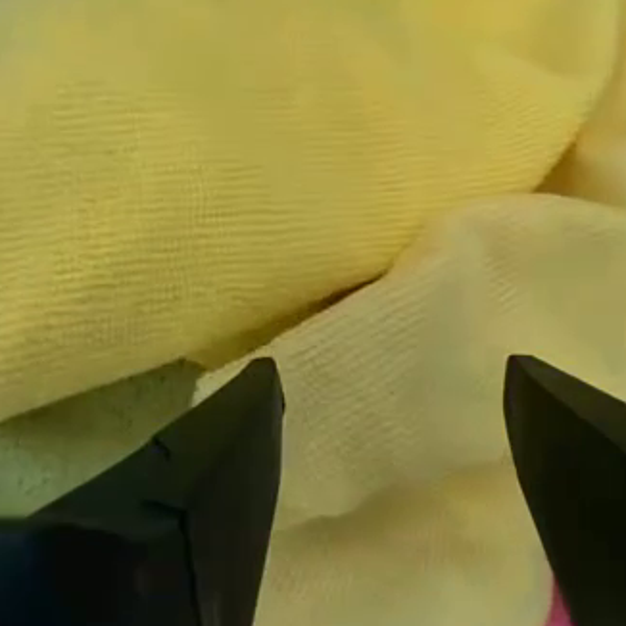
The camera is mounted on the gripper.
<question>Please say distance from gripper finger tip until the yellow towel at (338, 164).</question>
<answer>6 cm</answer>
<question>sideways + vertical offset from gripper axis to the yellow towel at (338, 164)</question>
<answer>left 1 cm, then up 3 cm</answer>
